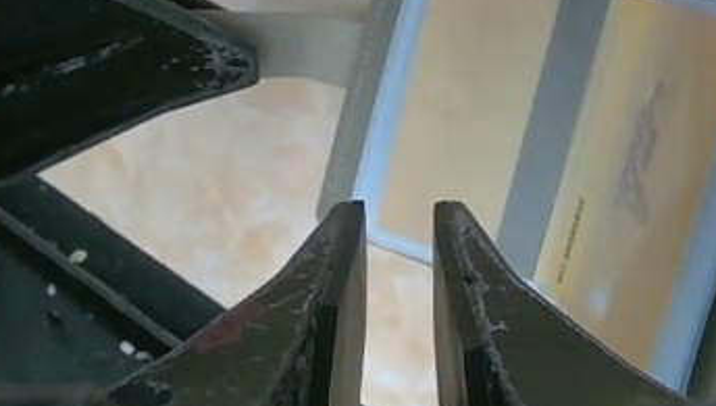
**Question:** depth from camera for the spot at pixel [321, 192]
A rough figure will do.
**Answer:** ~29 centimeters

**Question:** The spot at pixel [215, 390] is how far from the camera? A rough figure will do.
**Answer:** ~8 centimeters

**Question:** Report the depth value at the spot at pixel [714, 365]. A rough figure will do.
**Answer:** ~24 centimeters

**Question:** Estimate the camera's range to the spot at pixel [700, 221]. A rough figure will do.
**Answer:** ~23 centimeters

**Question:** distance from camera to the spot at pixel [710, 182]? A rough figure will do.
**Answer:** ~22 centimeters

